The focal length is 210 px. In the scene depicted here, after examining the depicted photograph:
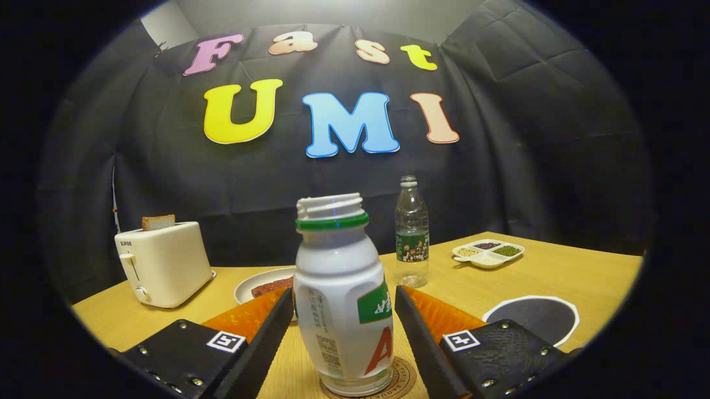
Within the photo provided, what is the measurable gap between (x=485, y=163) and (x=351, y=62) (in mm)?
821

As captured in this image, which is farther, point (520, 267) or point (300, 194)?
point (300, 194)

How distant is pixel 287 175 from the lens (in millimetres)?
668

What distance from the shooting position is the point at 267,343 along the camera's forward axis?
78mm

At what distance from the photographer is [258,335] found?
0.246 ft

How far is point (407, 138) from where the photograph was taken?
795 millimetres

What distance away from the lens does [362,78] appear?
0.778m

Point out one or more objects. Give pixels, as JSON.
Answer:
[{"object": "coaster", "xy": [401, 381]}, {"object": "water bottle", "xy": [411, 231]}, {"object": "toaster", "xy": [162, 262]}]

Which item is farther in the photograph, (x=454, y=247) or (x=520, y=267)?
(x=454, y=247)

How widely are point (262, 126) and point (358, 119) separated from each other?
353 mm

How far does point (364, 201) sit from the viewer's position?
0.729m

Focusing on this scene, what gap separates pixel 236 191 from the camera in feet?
2.032

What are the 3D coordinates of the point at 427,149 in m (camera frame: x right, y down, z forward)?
(0.297, -0.235, 0.813)

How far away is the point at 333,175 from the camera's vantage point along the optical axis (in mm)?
708

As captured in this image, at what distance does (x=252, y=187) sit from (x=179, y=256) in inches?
15.25

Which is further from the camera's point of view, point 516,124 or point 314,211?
point 516,124

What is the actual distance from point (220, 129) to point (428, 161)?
810 millimetres

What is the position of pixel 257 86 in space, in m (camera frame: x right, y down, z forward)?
(-0.376, -0.515, 0.655)
